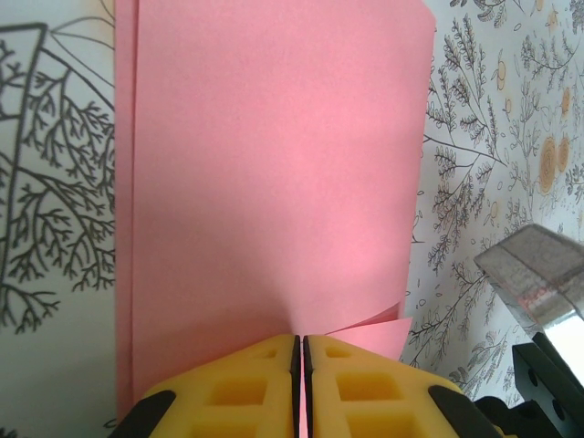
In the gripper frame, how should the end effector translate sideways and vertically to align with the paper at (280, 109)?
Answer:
0.5 cm left; 5.8 cm up
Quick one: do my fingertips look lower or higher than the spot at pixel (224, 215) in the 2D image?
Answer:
lower
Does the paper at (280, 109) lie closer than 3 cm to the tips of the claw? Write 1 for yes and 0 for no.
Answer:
0
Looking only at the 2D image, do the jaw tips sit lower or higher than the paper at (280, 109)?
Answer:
lower
